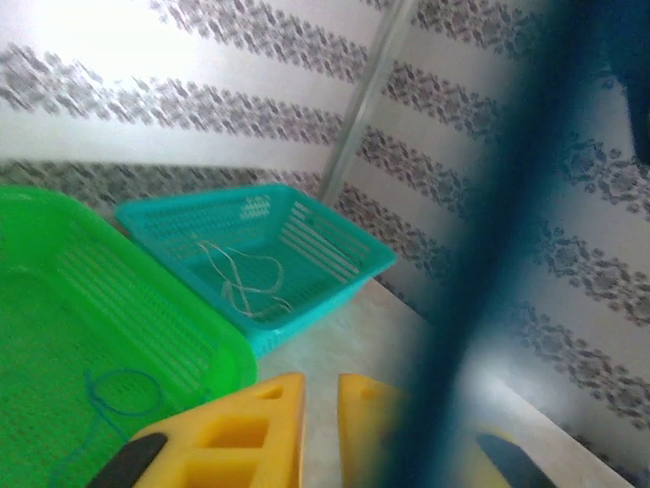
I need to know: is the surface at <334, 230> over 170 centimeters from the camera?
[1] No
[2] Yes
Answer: 1
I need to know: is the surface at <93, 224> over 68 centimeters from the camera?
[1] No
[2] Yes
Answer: 1
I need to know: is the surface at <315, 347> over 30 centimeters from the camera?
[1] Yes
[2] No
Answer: 1
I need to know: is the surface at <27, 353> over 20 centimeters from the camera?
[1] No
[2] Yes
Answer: 2
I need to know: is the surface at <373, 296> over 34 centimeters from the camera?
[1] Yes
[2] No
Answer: 1
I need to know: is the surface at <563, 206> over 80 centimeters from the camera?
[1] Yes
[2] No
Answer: 2
